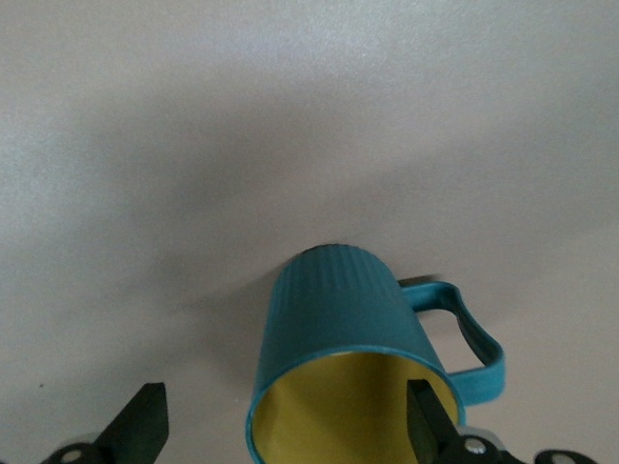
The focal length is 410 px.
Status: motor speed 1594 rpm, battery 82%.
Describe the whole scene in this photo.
A teal mug with a yellow interior lies on its side on a plain, light greyish surface, with its opening facing the bottom of the photo and its handle to the right. Two black gripper fingers reach in from the bottom edge, and the right one overlaps the mug's opening. Soft shadows fall across the surface.
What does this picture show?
It shows a teal mug with a yellow inside lying on a plain, pale surface, with black gripper fingers at the bottom edge.
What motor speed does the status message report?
The reported motor speed is 1594 rpm.
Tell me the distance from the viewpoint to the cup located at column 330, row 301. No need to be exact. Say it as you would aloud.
Seventeen centimetres
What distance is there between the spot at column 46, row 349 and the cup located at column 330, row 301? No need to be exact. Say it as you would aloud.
Nineteen centimetres
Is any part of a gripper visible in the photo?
Yes, two black fingers.
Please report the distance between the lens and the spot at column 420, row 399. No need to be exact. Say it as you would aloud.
Thirteen centimetres
